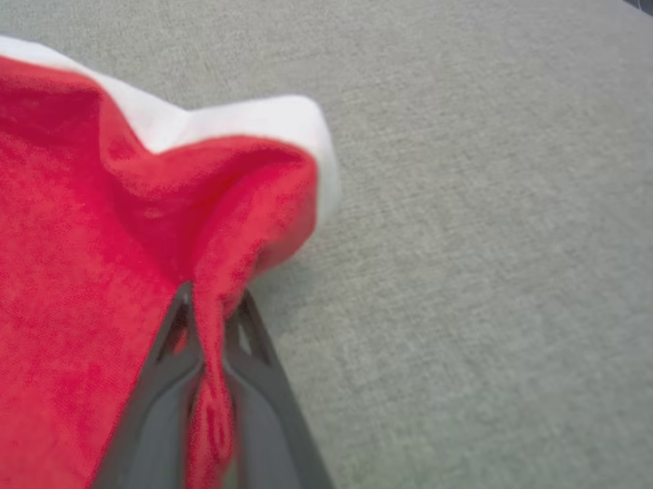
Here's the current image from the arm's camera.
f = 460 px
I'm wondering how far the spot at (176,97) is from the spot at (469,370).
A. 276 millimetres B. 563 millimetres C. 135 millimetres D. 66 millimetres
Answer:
C
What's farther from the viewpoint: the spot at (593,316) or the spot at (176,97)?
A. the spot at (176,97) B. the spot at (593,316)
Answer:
A
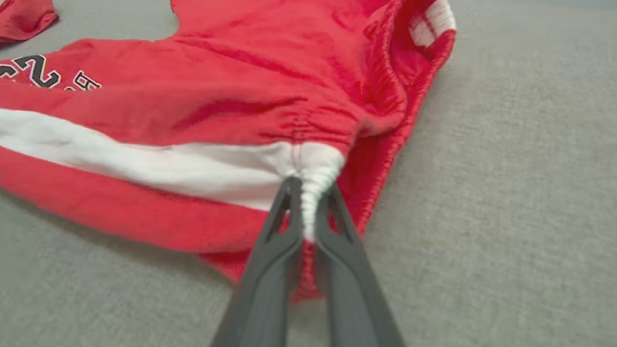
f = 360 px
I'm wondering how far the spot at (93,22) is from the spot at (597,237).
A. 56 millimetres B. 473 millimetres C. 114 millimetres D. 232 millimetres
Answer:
B
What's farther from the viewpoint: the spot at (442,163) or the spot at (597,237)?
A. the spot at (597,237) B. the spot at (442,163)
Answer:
B
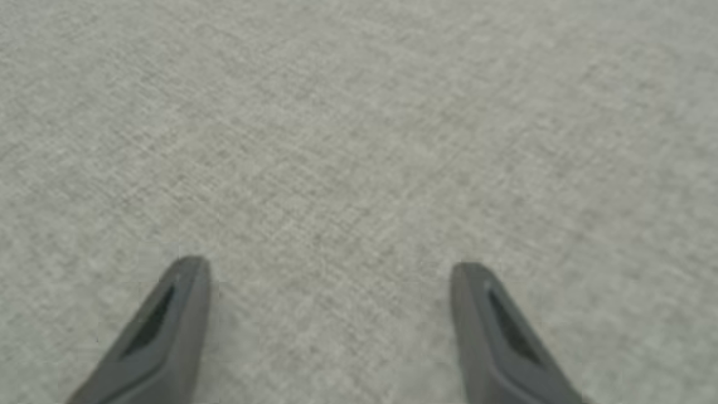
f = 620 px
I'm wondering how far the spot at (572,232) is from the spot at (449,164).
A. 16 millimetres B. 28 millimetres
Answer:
B
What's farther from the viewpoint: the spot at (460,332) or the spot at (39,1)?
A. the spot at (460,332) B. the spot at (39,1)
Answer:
B
